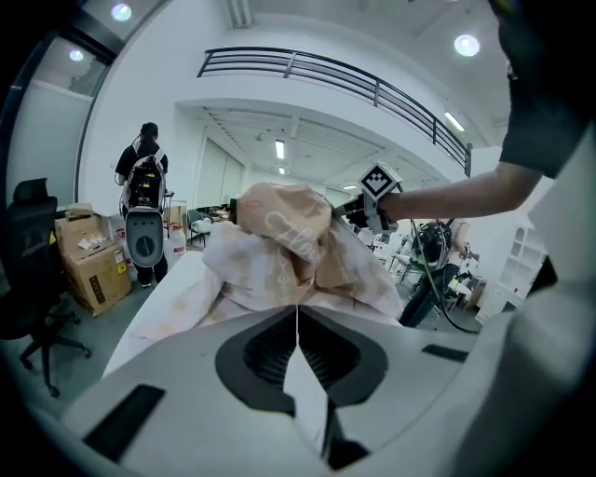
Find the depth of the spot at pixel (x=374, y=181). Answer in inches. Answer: 11.0 inches
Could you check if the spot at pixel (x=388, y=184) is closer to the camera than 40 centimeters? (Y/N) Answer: Y
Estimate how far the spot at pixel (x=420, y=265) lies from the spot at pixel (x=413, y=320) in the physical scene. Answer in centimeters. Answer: 74.6 centimeters
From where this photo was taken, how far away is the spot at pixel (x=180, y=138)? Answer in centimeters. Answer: 177.6 centimeters
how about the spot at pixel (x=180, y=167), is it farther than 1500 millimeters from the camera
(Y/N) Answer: Y
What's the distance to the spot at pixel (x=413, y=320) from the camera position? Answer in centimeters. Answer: 119.6 centimeters
